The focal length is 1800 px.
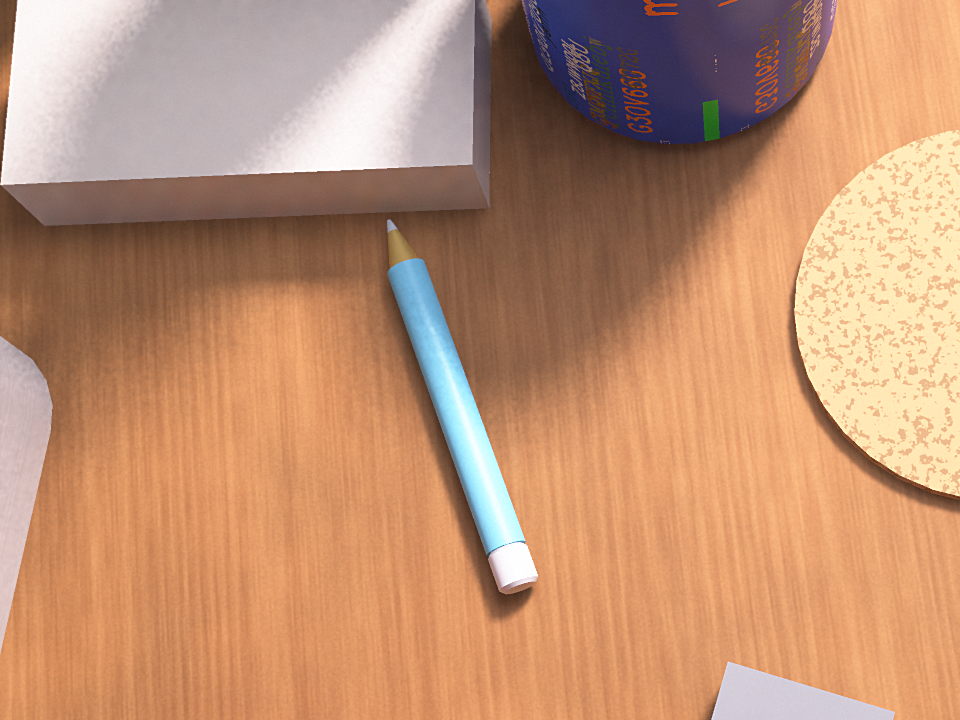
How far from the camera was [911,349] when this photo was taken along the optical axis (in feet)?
1.419

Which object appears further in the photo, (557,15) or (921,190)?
(921,190)

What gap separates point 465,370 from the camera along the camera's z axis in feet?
1.481

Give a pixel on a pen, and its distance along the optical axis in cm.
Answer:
(459, 418), 43.8 cm

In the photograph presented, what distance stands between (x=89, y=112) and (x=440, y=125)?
90mm

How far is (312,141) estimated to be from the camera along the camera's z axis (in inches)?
17.41

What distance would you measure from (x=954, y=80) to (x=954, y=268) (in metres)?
0.052

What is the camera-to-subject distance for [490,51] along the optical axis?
0.473 meters

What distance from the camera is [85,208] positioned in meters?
0.467

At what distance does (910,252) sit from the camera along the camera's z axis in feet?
1.441

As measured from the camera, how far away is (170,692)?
0.439m

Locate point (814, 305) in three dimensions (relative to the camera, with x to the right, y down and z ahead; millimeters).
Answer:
(82, -13, 439)

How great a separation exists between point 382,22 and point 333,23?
1.3cm

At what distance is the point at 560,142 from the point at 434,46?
44 mm

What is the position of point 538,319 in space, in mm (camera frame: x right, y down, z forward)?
(15, -10, 452)

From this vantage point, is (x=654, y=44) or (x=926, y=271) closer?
(x=654, y=44)

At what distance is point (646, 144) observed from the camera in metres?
0.461
